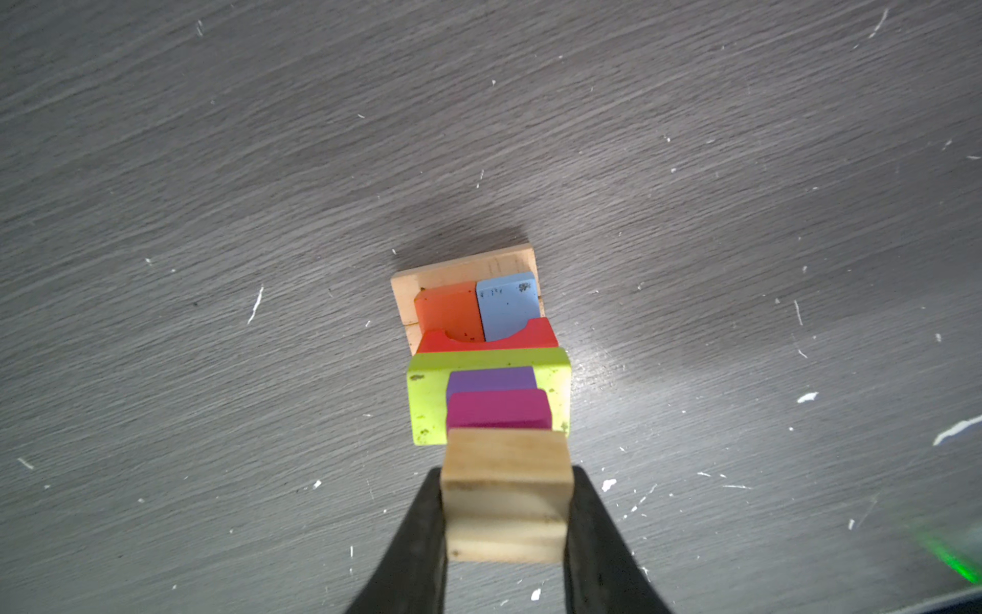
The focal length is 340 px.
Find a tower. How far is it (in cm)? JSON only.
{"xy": [482, 313], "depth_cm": 16.6}
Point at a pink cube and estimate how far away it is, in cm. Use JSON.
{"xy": [496, 408], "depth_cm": 10.3}
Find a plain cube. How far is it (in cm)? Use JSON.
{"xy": [507, 500], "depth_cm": 8.0}
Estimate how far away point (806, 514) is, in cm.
24.4
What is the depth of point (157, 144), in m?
0.168
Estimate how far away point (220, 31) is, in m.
0.156
